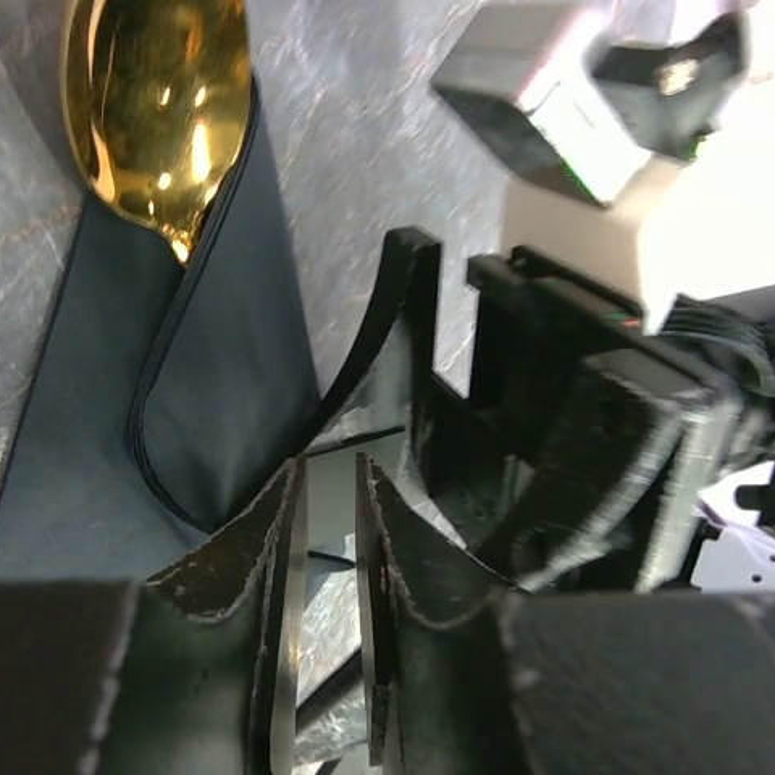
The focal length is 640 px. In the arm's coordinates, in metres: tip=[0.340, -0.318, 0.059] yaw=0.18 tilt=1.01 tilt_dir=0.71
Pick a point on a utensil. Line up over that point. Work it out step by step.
Utensil: at (157, 71)
Spot straight below the gripper: (182, 410)
Error right in the picture ≈ -0.005 m
Error up in the picture ≈ 0.085 m
Picture right, in the arm's axes = (cos(yaw), sin(yaw)) = (cos(0.18), sin(0.18)) = (0.984, 0.179)
Picture up, in the arm's axes = (-sin(yaw), cos(yaw)) = (-0.179, 0.984)
Move = error right · picture right + error up · picture up = -0.005 · (0.984, 0.179) + 0.085 · (-0.179, 0.984) = (-0.020, 0.083) m
Target = tip + move = (0.340, -0.318) + (-0.020, 0.083) = (0.320, -0.235) m
Distance to move = √((-0.020)² + 0.083²) = 0.085 m
Already lined up (within 0.02 m)? 0.085 ≥ 0.02, so no
